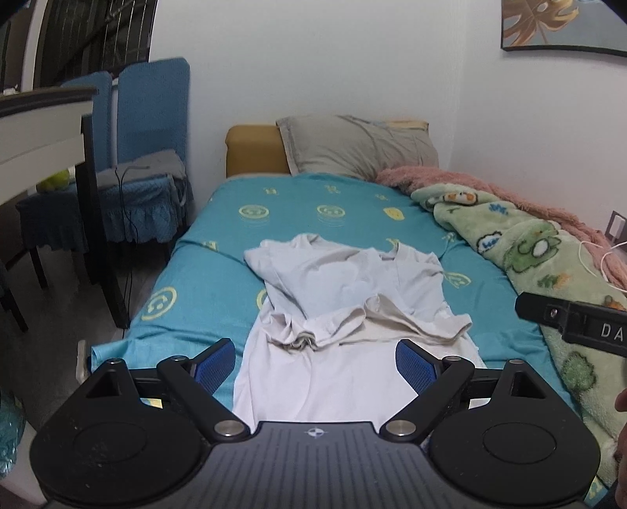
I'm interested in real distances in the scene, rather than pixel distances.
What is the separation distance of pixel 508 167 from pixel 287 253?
104.1 centimetres

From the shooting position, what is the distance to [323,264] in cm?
46.5

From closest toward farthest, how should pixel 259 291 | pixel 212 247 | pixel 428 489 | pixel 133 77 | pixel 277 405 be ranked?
1. pixel 428 489
2. pixel 277 405
3. pixel 259 291
4. pixel 212 247
5. pixel 133 77

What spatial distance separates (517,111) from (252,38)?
3.803 feet

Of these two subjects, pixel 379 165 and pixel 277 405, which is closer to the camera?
pixel 277 405

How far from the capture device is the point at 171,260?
0.554 meters

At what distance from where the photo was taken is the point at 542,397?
6.6 centimetres

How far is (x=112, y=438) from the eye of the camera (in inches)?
1.84

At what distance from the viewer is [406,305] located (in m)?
0.420

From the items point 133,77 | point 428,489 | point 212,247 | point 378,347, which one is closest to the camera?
point 428,489

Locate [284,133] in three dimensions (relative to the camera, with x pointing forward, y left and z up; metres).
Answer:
(1.085, 0.130, 0.571)

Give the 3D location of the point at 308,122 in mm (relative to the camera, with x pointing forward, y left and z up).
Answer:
(1058, 30, 606)

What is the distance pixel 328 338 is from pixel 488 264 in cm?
52.2

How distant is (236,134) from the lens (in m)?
1.096

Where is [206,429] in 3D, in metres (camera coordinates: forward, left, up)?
(0.060, 0.026, -0.037)

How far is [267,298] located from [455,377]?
351mm

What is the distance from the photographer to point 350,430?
6.0cm

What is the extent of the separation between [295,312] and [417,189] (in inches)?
27.06

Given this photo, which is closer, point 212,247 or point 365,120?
point 212,247

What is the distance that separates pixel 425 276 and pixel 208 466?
1.626 feet

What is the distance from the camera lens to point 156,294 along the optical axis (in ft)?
1.442

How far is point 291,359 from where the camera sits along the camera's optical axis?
0.310 m
